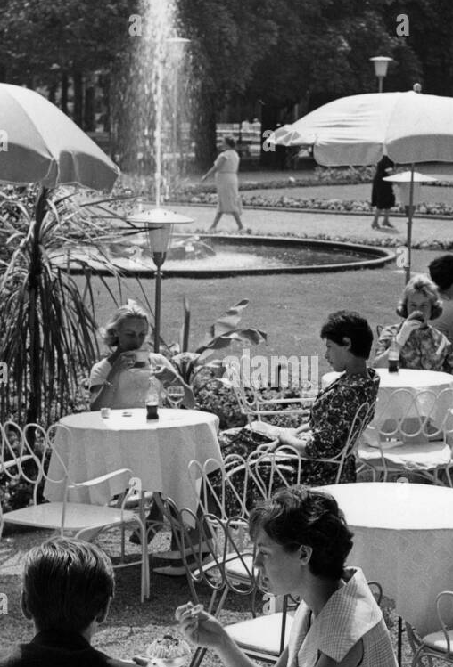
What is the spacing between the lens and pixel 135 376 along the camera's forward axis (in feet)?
25.7

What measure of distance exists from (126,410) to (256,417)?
1507 millimetres

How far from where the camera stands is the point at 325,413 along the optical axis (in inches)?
269

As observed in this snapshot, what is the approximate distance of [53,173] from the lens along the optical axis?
6.89 meters

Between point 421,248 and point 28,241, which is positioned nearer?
point 28,241

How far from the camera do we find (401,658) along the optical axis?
585 centimetres

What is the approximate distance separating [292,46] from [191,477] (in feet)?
137

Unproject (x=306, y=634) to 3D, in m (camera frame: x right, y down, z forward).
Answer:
(0.18, 0.69, 3.63)

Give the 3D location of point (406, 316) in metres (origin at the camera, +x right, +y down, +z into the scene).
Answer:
(1.05, -0.10, 9.33)

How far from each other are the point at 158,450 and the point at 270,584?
347cm

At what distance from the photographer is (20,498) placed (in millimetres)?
8327

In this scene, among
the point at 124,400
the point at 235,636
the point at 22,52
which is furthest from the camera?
the point at 22,52

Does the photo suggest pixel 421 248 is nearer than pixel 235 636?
No

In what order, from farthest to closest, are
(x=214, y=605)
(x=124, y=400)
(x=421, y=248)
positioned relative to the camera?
(x=421, y=248), (x=124, y=400), (x=214, y=605)

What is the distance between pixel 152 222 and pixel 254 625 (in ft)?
16.3

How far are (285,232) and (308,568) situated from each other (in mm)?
23960

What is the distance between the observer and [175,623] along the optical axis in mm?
6390

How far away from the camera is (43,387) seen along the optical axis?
9004mm

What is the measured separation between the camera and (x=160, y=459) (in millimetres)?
7112

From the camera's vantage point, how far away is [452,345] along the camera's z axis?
9.11m

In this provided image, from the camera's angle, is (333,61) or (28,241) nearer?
(28,241)

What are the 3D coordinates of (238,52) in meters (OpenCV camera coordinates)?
(0.35, -7.96, 45.94)

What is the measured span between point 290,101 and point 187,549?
4393 centimetres
